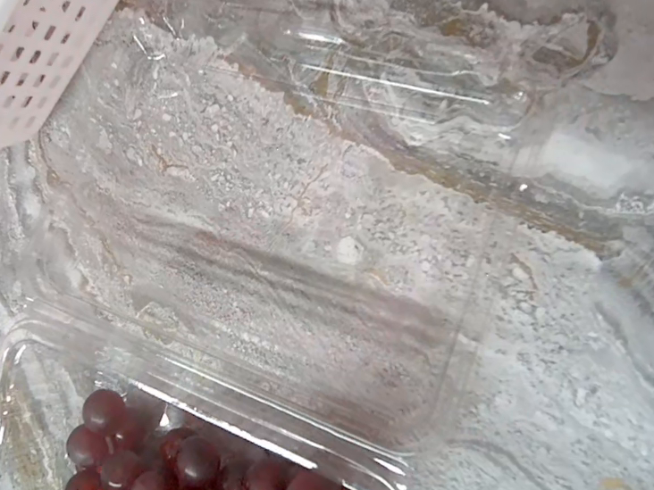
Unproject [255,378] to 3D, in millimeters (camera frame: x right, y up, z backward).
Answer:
(-32, -55, -260)

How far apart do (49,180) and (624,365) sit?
0.252 metres

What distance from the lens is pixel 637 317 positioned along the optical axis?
0.228 m

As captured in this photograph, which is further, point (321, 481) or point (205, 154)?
point (205, 154)

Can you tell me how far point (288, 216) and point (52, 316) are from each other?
5.21 inches

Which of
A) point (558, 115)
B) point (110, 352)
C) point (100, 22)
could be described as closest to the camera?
point (558, 115)

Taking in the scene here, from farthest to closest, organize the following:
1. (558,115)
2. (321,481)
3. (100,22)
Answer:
(100,22) → (558,115) → (321,481)

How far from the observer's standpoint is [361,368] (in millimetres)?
249

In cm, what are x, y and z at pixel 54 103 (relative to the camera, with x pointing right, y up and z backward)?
(-12.7, 6.2, -26.6)

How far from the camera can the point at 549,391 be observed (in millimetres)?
234

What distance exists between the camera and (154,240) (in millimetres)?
269

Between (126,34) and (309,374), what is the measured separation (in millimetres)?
165

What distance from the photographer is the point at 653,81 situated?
0.226 meters

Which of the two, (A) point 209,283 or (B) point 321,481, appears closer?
(B) point 321,481

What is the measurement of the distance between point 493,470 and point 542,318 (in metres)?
0.056

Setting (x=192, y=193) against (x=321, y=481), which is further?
(x=192, y=193)

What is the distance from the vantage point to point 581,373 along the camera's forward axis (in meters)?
0.232

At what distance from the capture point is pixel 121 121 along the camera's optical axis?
0.272 m

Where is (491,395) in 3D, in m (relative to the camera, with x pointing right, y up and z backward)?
(0.059, -0.053, -0.238)

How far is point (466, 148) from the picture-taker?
23.9 centimetres

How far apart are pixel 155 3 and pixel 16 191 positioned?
0.112 metres

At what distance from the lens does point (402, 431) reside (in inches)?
9.69

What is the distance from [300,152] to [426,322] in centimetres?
8.1
